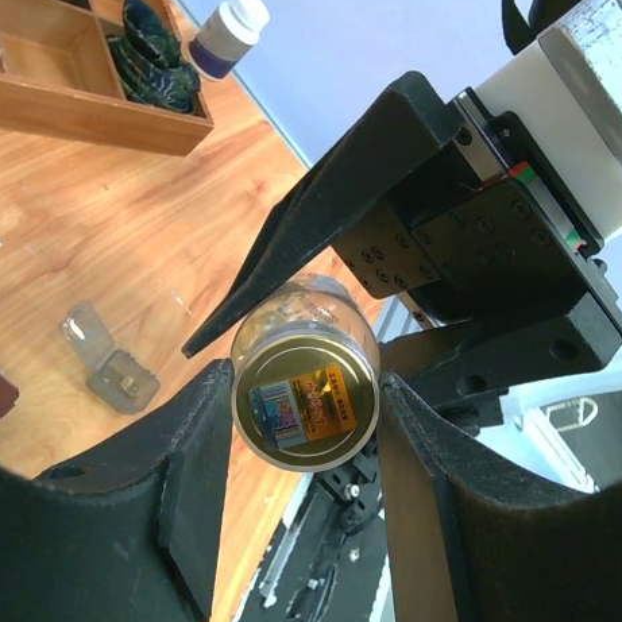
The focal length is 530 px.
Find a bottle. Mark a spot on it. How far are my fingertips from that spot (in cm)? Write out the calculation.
Where the fingertips would meet: pixel (306, 379), depth ~ 14.9 cm
Bottle: pixel (230, 31), depth ~ 53.2 cm
Ahead = object depth - fingertip depth = 53.2 - 14.9 = 38.3 cm
Right of the fingertips ~ -8.0 cm
Down from the fingertips ~ -30.5 cm
Distance = sqrt(ahead**2 + right**2 + down**2) = sqrt(38.3**2 + (-8.0)**2 + (-30.5)**2) = 49.6 cm
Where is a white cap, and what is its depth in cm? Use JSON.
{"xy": [248, 8], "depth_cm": 52.5}
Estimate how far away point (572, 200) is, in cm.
14.9
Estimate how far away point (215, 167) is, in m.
0.525
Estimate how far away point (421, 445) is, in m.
0.089
